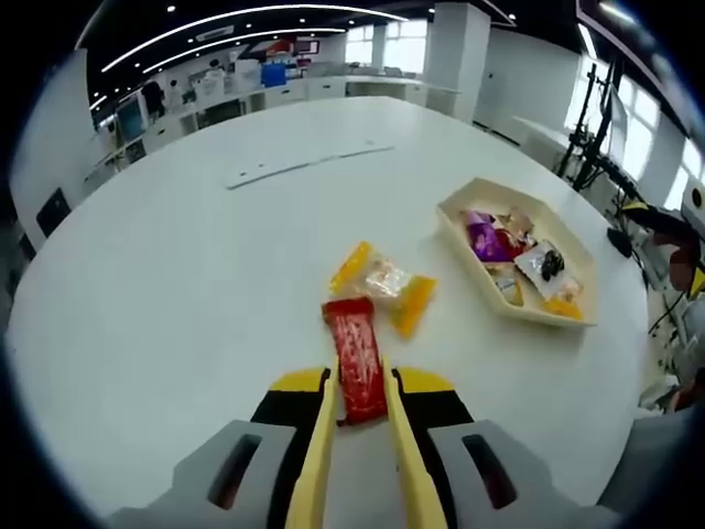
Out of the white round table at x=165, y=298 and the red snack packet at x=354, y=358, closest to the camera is the red snack packet.
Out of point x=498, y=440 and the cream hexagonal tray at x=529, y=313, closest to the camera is point x=498, y=440.
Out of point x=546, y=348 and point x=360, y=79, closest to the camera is point x=546, y=348.
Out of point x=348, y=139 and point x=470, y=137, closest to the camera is point x=348, y=139.
